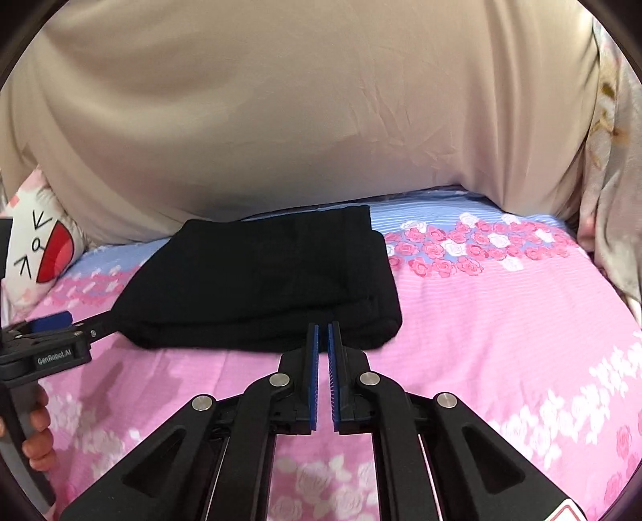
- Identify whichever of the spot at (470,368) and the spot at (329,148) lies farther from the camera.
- The spot at (329,148).
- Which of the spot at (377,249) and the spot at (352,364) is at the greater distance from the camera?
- The spot at (377,249).
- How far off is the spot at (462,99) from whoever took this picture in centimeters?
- 26.3 centimetres.
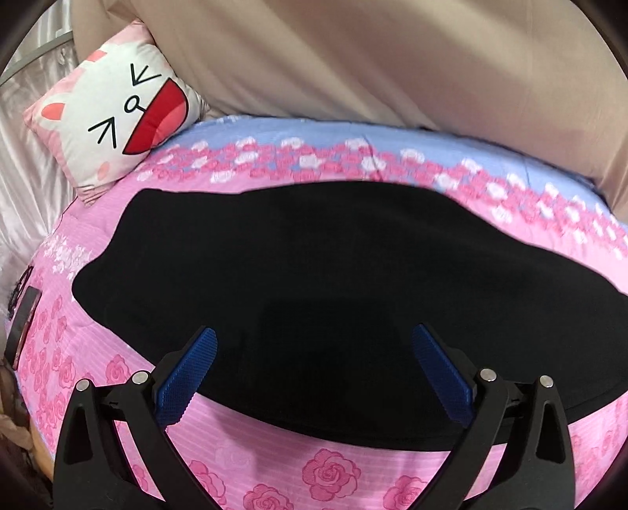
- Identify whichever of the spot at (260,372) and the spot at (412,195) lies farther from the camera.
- The spot at (412,195).
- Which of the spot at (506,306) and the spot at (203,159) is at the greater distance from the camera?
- The spot at (203,159).
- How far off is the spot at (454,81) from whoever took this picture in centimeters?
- 23.4 centimetres.
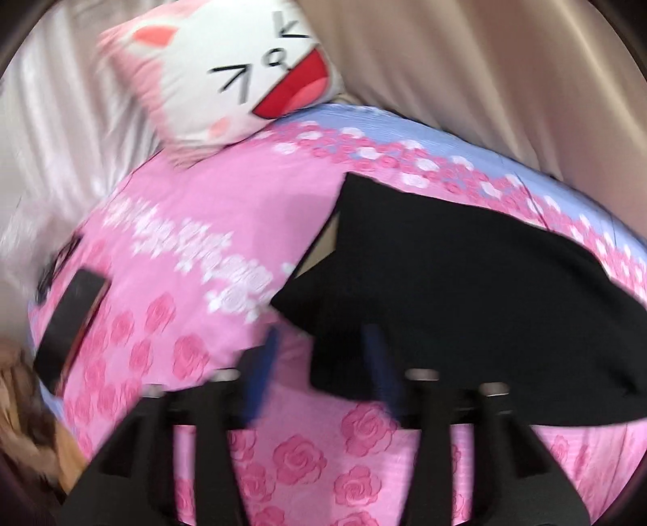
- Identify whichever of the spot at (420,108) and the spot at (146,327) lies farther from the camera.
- The spot at (420,108).
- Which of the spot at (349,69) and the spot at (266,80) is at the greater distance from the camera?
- The spot at (349,69).
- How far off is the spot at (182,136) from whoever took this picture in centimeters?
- 32.5 centimetres.
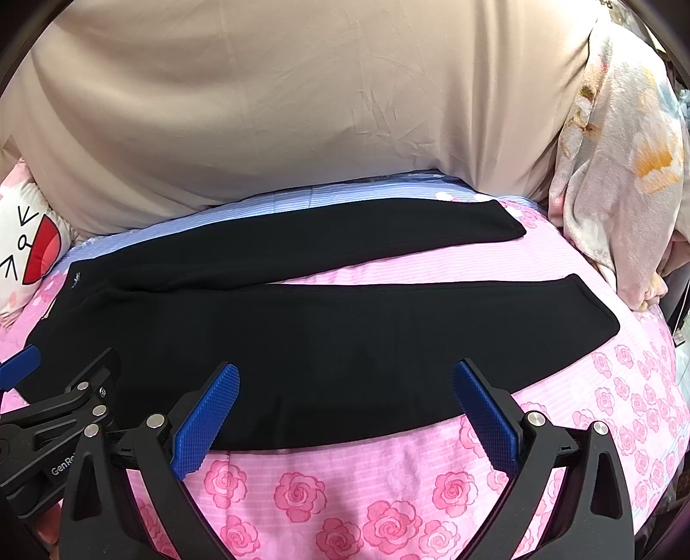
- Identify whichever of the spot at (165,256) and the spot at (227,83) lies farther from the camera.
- The spot at (165,256).
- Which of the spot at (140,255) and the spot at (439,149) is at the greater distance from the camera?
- The spot at (439,149).
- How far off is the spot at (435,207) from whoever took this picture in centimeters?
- 40.9 centimetres.
